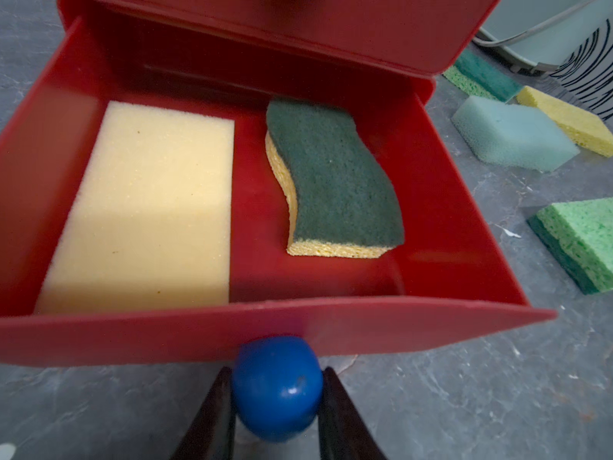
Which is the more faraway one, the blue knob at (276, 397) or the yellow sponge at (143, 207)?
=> the yellow sponge
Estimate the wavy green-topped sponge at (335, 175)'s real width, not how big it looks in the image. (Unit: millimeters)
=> roughly 70 mm
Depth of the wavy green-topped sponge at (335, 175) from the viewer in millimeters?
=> roughly 162 mm
